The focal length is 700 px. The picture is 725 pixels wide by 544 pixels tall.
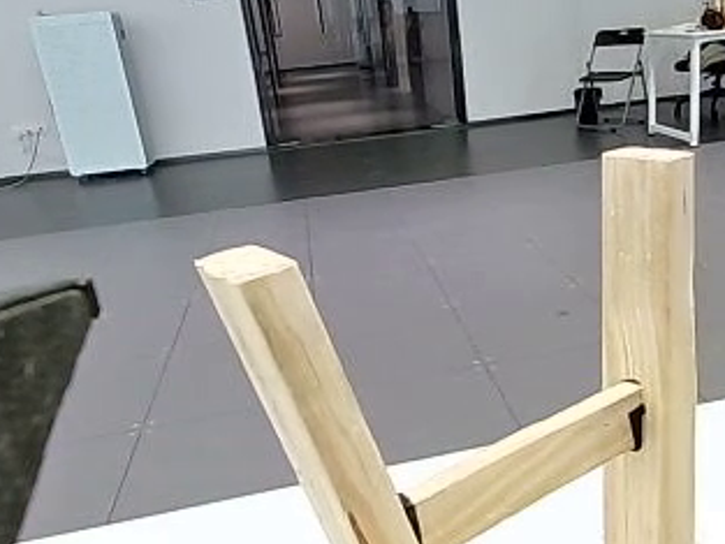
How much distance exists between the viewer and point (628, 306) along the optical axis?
24.7 cm

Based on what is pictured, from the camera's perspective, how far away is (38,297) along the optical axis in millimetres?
96

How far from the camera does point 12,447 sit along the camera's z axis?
0.09 m

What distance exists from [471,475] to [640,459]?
8.2cm

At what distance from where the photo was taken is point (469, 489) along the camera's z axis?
22.3cm

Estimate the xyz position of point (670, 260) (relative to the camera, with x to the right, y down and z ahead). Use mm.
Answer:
(106, -4, 227)

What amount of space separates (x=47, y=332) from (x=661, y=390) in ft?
0.70

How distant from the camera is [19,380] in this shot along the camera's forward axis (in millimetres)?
92

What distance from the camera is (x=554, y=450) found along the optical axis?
236 millimetres

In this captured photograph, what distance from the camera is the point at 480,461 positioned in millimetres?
226

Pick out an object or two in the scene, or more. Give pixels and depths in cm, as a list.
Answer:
- crossbar (524, 471): 23.1 cm

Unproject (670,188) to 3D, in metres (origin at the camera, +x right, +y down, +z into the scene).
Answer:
(0.100, -0.028, 0.216)

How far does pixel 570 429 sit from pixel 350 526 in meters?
0.09

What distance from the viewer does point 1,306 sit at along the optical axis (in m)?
0.09
